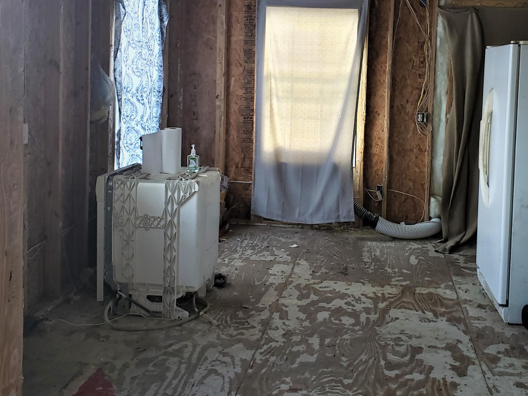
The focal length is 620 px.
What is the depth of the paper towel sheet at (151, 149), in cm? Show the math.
Edge pixels: (151, 133), (152, 173)
Actual span ≈ 25.7 cm
Span in pixels = √((152 − 151)² + (173 − 133)²) = 40 px
Depth = focal length × actual span / span in pixels = 620 × 25.7 / 40 = 398.4 cm
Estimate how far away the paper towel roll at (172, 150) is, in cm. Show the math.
Edge pixels: (171, 127), (171, 173)
Actual span ≈ 29.4 cm
Span in pixels = 173 − 127 = 46 px
Depth = focal length × actual span / span in pixels = 620 × 29.4 / 46 = 396.3 cm
